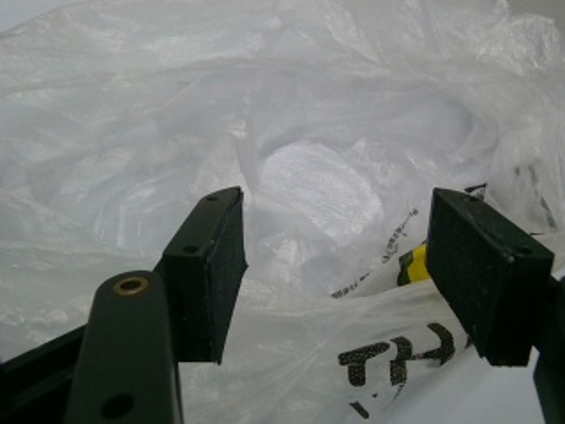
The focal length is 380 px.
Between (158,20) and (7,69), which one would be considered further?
(158,20)

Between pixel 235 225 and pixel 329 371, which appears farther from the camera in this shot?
pixel 329 371

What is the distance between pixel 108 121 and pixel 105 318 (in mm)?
156

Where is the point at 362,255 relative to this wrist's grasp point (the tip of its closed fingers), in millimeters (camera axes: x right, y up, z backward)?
(27, -20, -87)

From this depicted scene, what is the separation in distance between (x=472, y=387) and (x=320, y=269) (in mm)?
96

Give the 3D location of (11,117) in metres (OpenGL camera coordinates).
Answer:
(-0.119, 0.041, -0.172)

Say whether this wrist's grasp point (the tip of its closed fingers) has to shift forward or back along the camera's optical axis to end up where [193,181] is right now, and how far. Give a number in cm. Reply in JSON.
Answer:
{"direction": "forward", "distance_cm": 6.5}

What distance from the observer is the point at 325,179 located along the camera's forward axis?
0.724ft

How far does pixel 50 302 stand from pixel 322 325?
0.087 m

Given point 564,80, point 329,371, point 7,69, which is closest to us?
point 329,371

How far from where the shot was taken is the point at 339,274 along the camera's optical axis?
0.189m

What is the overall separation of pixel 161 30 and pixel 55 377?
181 millimetres

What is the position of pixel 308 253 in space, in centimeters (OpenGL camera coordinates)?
(1.3, -2.0, -18.8)

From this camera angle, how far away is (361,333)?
0.432 feet

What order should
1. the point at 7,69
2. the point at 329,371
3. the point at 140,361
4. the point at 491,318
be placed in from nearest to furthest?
the point at 140,361
the point at 491,318
the point at 329,371
the point at 7,69

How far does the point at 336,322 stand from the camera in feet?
0.429

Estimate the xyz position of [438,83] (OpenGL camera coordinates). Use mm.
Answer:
(102, 83, -244)

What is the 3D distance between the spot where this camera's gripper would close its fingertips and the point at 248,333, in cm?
4.7

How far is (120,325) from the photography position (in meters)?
0.061

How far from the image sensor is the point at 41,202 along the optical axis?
0.177 m

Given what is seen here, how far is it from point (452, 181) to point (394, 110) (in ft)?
0.202

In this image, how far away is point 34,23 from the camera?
0.166 metres

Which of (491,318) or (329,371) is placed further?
(329,371)

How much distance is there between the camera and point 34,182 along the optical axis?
0.590 ft

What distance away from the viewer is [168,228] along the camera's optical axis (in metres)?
0.178

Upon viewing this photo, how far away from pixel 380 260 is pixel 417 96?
0.415 feet

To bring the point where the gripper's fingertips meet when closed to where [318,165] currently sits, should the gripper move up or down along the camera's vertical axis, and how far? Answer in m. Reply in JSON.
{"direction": "up", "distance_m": 0.030}
